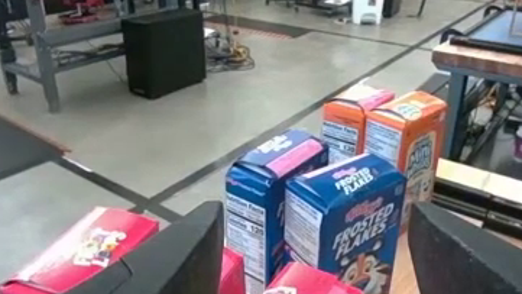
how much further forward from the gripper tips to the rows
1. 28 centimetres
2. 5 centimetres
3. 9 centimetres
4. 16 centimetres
4.

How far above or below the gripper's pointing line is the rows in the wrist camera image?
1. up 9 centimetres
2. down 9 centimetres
2.

